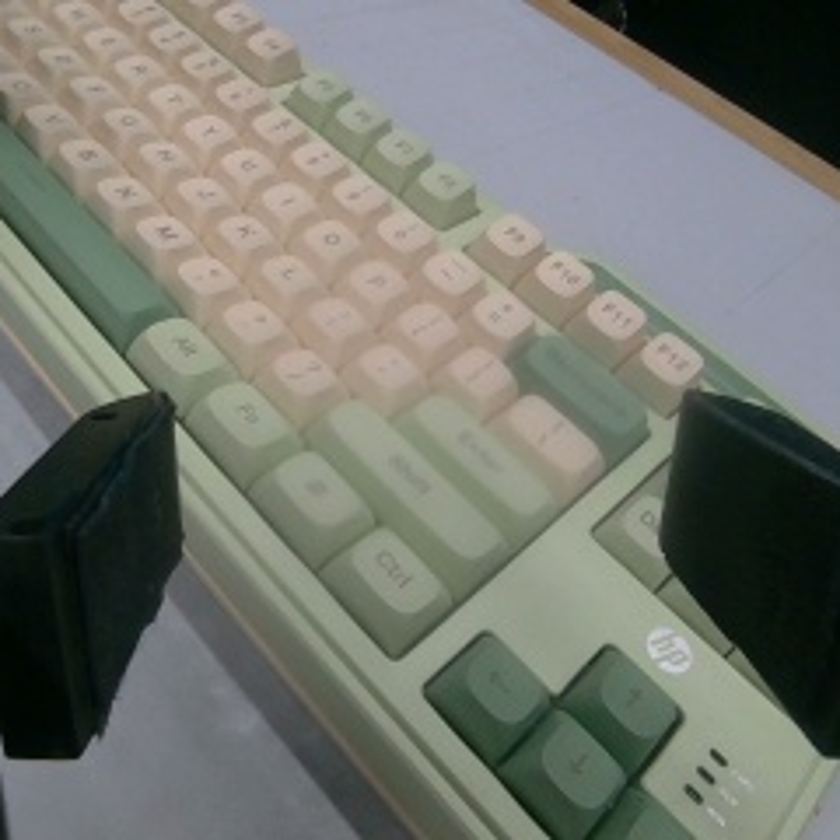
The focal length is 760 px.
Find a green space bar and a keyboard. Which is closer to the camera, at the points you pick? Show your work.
Green space bar: at (113, 292), depth ≈ 18.2 cm
Keyboard: at (222, 243), depth ≈ 20.2 cm
Depths: 18.2 < 20.2
Answer: green space bar
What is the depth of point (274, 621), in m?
0.152
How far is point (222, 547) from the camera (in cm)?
15.7
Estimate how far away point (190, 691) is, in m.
0.155
